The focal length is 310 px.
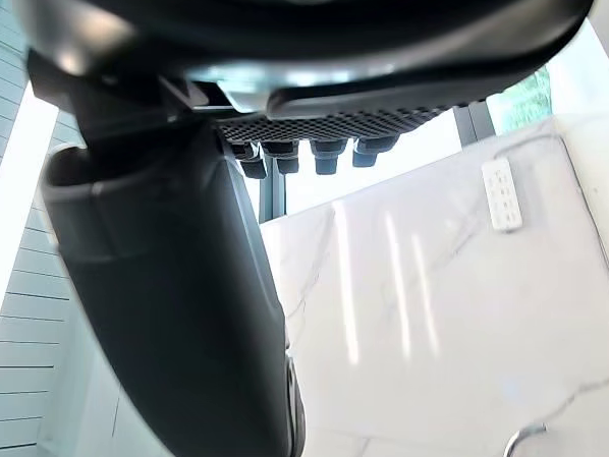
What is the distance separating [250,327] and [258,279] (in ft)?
0.033

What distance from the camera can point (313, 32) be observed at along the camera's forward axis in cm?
4.6

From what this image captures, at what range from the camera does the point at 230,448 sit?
0.067 m

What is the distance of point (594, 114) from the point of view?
523mm

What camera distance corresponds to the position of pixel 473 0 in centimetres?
4.4

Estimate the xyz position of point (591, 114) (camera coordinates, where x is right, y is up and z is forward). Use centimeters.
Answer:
(50.8, 20.2, 53.6)

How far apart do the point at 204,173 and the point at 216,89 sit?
0.054 ft

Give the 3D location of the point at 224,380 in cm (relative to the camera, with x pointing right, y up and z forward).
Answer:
(-1.6, -3.0, 6.0)

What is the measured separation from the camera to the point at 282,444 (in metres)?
0.072

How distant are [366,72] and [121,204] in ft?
0.146

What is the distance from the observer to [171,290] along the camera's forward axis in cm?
5.2

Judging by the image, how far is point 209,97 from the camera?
59mm

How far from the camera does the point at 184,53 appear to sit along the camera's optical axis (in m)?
0.047

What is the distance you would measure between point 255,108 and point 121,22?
26mm

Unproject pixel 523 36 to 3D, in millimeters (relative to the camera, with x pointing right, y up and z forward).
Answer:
(33, 29, 46)

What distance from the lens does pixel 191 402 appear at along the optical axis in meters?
0.060
